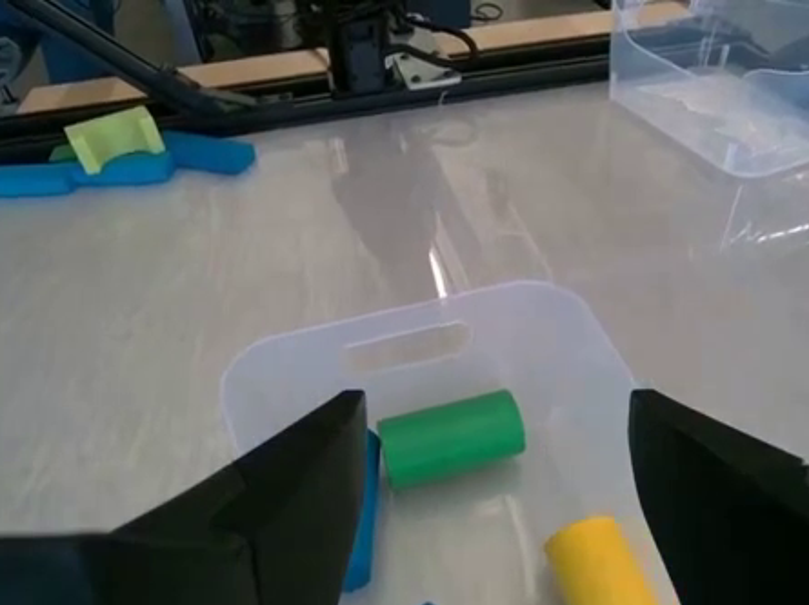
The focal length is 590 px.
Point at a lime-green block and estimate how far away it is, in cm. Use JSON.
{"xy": [115, 135], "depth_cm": 45.3}
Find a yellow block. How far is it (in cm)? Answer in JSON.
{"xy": [608, 593], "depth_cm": 20.0}
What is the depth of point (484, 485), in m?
0.26
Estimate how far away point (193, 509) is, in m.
0.06
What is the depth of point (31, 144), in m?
0.49
